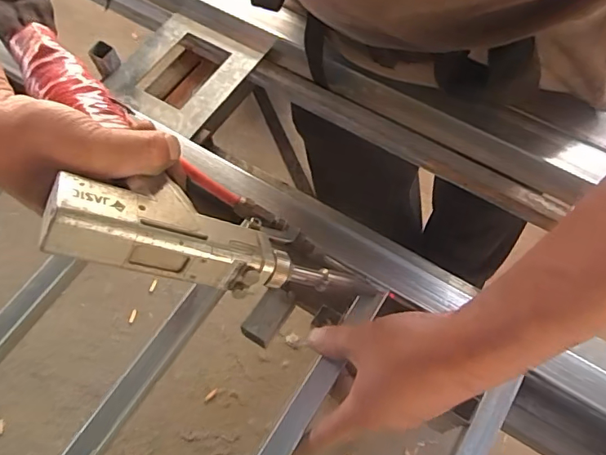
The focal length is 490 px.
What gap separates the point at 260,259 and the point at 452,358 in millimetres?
131

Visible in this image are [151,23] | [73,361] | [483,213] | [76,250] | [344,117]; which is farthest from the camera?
[73,361]

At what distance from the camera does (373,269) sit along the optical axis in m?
0.413

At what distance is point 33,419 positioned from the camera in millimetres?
1060

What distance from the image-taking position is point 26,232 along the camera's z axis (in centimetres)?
135.4

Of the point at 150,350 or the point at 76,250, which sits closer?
the point at 76,250

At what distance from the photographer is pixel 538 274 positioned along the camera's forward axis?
25.7cm

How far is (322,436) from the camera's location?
13.40 inches

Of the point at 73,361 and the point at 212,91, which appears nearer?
the point at 212,91

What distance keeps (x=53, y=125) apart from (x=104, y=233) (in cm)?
7.1

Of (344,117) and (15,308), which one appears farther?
(344,117)

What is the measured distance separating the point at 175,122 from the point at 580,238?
14.92 inches

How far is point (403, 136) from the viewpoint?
0.486m

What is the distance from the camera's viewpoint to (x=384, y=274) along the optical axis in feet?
1.345

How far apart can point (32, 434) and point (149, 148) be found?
1027 millimetres

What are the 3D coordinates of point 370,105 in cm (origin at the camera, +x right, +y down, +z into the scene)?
(6.7, -12.0, 49.5)

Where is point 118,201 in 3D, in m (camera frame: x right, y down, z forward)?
(-0.104, -0.014, 0.281)

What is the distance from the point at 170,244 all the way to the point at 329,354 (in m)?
0.151

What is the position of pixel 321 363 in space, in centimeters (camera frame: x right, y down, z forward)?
(1.4, 10.6, 37.8)

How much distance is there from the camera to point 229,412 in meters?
1.094

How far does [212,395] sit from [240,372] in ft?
0.265

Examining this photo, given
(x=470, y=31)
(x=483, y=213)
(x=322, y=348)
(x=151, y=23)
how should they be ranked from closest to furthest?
(x=470, y=31), (x=322, y=348), (x=151, y=23), (x=483, y=213)

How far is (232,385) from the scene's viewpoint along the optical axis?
111.3cm
